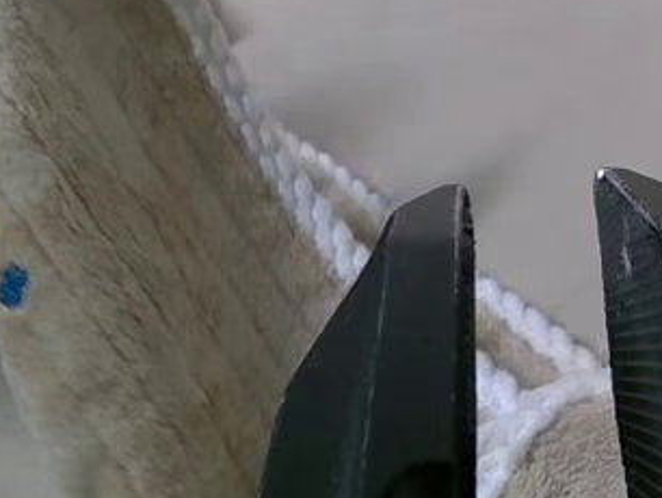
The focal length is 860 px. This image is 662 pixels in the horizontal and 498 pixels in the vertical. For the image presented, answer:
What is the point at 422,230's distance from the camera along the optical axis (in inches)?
3.21

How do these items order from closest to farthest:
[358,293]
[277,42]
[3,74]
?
[358,293]
[3,74]
[277,42]

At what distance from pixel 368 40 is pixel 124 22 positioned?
0.130 m

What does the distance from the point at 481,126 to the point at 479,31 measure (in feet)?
0.197

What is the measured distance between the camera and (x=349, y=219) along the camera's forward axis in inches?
10.41

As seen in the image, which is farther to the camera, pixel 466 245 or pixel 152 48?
pixel 152 48

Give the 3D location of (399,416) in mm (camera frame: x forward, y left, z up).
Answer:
(62, -5, -12)

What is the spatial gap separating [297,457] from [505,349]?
0.488 feet

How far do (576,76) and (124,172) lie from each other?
14.4cm

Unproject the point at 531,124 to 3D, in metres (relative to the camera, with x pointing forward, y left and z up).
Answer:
(0.264, -0.064, 0.039)

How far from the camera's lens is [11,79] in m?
0.227

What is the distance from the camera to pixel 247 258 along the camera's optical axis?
0.244m

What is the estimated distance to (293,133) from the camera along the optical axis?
32.3cm

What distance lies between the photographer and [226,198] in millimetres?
248

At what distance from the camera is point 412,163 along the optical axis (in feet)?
0.913

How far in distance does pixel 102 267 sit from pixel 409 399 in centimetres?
16.8

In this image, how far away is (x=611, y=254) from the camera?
9.0cm

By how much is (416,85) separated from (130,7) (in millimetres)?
109

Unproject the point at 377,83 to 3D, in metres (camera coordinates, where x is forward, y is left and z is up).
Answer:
(0.321, -0.018, 0.063)

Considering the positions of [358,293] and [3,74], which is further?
[3,74]

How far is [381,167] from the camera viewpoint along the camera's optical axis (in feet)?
0.930

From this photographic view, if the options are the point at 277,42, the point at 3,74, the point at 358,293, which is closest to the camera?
the point at 358,293
